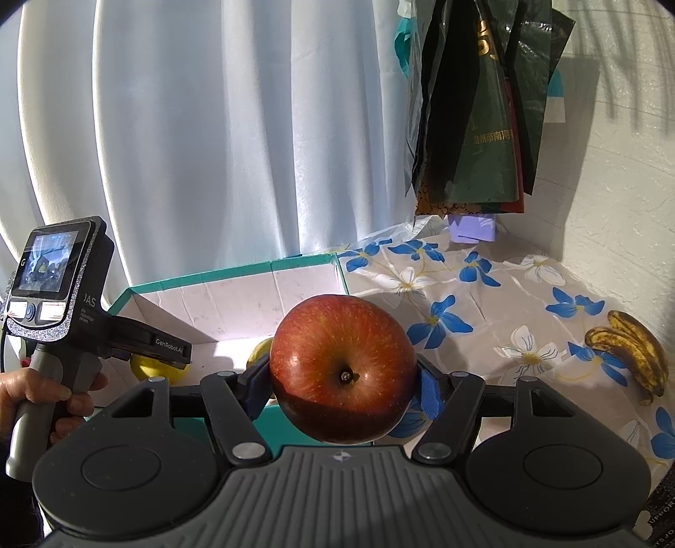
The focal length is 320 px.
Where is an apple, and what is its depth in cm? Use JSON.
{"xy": [343, 364], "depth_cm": 11.0}
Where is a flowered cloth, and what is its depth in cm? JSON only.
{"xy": [498, 311], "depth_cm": 40.6}
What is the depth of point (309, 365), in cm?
10.7
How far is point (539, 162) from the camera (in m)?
0.457
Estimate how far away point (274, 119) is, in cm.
47.3
